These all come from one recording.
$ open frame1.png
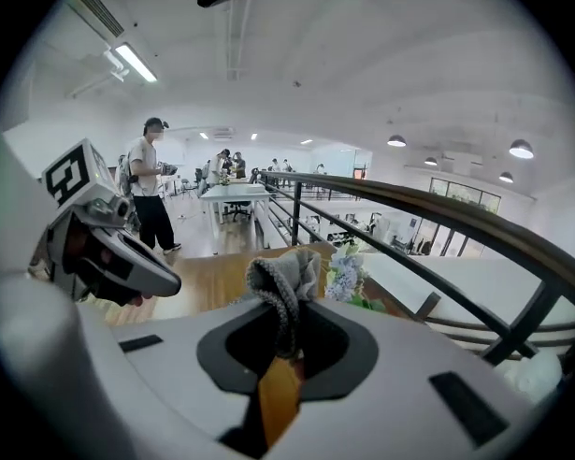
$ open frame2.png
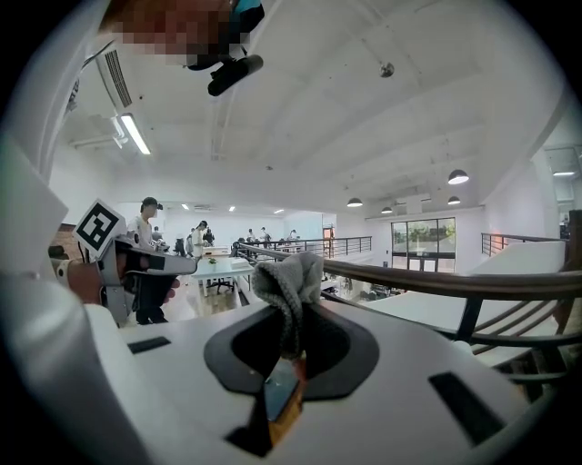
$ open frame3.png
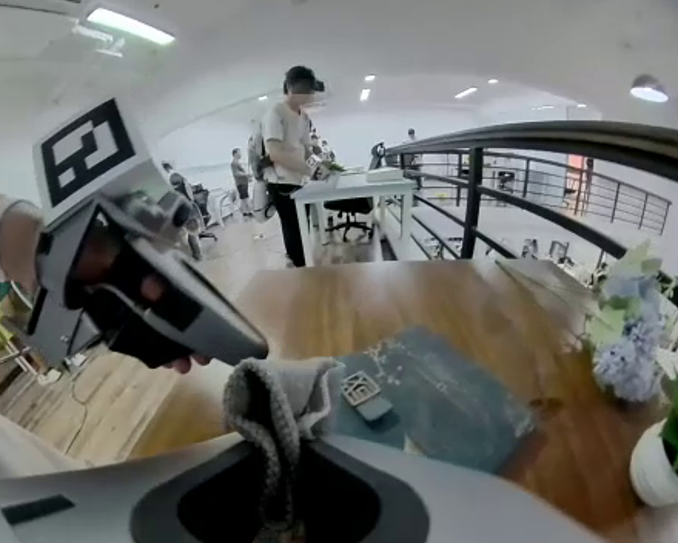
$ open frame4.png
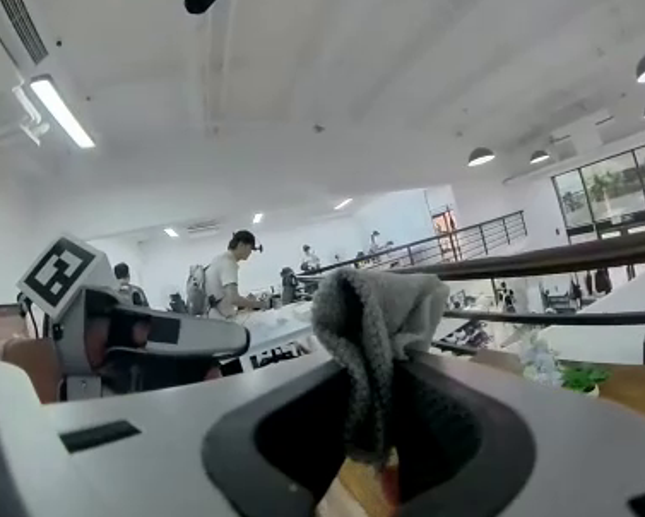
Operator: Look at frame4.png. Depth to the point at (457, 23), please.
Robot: 2.11 m.
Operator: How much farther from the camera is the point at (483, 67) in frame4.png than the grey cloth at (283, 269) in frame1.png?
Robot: 2.73 m.
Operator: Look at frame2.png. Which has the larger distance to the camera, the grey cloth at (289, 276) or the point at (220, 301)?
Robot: The point at (220, 301).
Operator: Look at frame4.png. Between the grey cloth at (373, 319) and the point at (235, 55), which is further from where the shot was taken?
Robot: The point at (235, 55).
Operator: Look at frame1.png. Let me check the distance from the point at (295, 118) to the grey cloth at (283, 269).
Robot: 4.27 m.
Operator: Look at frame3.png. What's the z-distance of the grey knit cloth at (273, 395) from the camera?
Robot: 0.08 m.
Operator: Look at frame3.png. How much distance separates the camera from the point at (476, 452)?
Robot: 0.12 m.
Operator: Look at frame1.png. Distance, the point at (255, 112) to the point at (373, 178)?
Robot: 4.43 m.
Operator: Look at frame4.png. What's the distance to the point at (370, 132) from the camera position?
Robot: 4.33 m.
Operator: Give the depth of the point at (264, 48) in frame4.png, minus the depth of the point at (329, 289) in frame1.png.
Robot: 2.06 m.
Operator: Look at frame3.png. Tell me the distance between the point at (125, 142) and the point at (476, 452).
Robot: 0.26 m.
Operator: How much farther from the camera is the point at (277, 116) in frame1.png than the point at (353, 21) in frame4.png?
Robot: 0.90 m.
